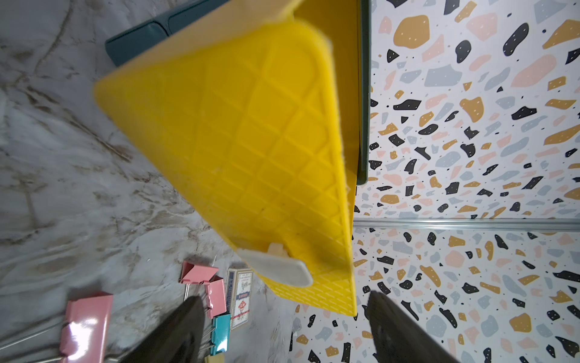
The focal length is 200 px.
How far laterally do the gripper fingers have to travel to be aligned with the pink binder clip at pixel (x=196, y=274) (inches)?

4.7 inches to the left

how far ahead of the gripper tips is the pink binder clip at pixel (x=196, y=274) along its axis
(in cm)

Approx. 13.1 centimeters

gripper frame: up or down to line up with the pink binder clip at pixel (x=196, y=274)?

Down

